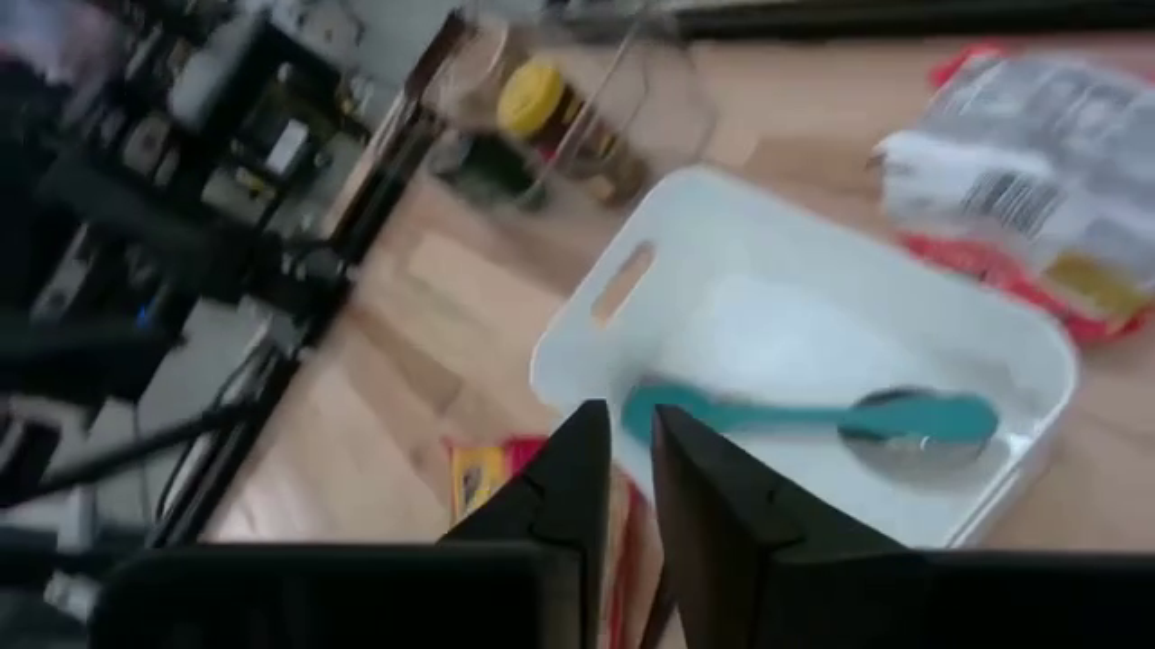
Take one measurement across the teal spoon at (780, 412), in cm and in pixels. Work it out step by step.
Real size ≈ 17.4 cm
Edges: (623, 413), (995, 411)
Apparent size = √((995 - 623)² + (413 - 411)²) = 372 px
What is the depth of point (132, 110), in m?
0.271
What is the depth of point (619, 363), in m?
0.323
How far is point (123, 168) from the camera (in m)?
0.257
